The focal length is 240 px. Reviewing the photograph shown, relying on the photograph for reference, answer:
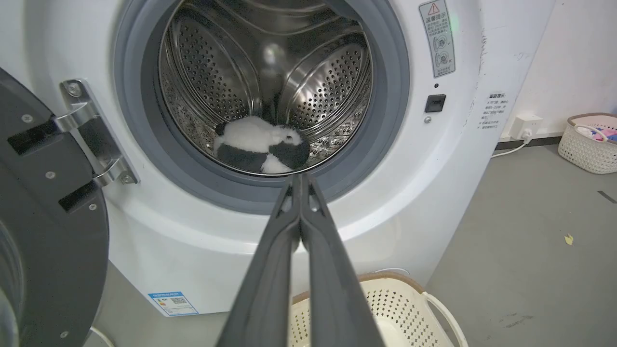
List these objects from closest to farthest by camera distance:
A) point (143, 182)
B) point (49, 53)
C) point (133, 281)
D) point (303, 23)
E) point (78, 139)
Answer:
point (49, 53)
point (78, 139)
point (143, 182)
point (133, 281)
point (303, 23)

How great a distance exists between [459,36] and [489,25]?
2.7cm

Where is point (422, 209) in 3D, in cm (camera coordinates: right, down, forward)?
(19.0, 6.6, 37.4)

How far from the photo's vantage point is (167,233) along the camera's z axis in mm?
365

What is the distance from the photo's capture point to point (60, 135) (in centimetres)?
23.2

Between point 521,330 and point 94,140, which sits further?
point 521,330

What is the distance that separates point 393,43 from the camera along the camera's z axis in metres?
0.24

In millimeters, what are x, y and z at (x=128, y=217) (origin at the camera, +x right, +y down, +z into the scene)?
(-252, 71, 336)

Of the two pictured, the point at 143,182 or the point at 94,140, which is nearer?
the point at 94,140

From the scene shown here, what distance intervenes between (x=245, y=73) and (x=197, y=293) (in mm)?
527

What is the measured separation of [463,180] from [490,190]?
64.4cm

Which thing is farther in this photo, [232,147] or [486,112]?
[232,147]

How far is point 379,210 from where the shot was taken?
15.21 inches

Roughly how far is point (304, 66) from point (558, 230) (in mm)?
902

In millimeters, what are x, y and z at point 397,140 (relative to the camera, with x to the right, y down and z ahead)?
(128, -38, 321)

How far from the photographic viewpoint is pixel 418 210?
374mm

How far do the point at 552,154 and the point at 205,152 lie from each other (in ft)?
4.45

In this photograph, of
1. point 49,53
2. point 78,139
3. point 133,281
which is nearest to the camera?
point 49,53

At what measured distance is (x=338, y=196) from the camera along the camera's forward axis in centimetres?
37.0

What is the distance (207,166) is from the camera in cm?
39.7

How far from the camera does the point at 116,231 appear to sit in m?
0.35

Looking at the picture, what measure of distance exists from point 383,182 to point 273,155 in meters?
0.24

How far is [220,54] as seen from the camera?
0.57 m
